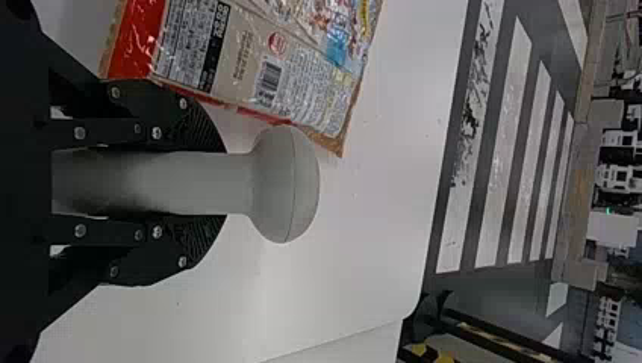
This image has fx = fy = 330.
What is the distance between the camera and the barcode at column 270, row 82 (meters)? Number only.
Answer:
0.24
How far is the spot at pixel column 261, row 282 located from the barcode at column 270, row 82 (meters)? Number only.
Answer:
0.19
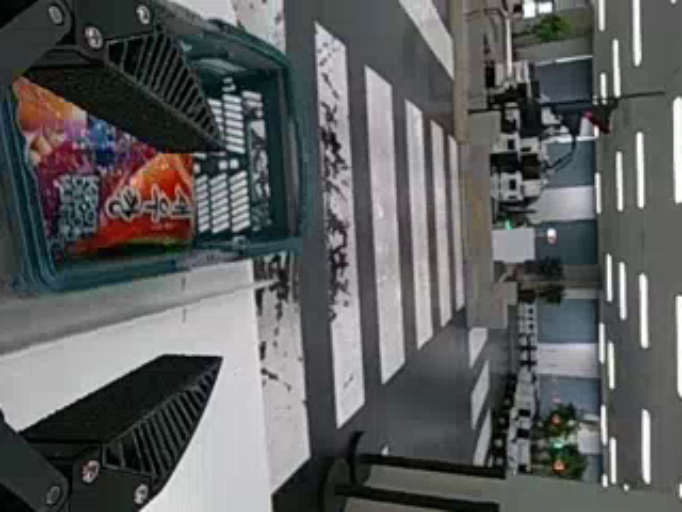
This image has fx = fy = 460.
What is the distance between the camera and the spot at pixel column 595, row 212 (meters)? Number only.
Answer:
12.61
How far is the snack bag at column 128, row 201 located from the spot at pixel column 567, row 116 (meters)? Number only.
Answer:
6.41
